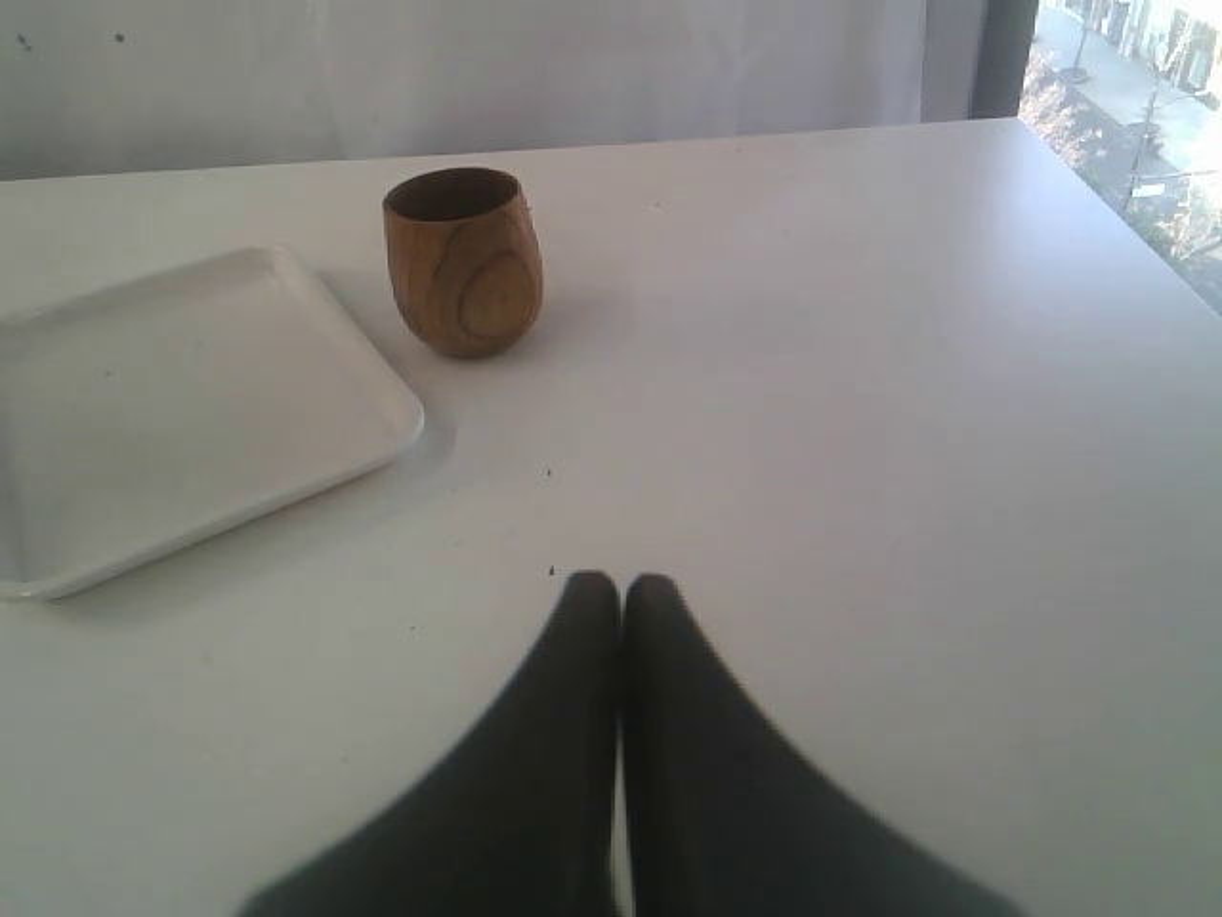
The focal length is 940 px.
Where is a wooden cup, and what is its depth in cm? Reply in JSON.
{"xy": [463, 258], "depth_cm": 46.7}
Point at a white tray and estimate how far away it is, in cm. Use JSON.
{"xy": [189, 400], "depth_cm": 48.1}
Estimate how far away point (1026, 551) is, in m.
0.353
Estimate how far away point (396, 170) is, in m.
0.742
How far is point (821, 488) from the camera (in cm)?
39.1
